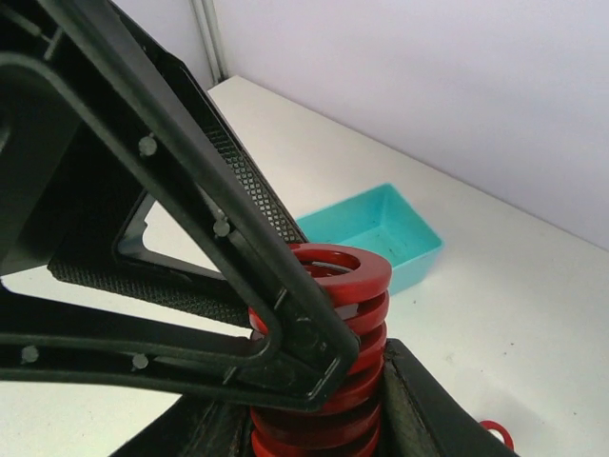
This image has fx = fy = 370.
Is the teal bin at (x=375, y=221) left or right of the robot hand? Use a full sentence.
With respect to the fingers, the teal bin is located on the right.
For alignment with the red spring at (x=352, y=408), what lateral step should the arm take? Use a full sentence.
I need to move sideways to line up with the red spring at (x=352, y=408), and the move is 0.9 cm to the right.
how far do the fingers have to go forward to get to the teal bin
Use a full sentence.
Projected onto the approach axis, the distance from the fingertips to the teal bin comes to 36.4 cm.
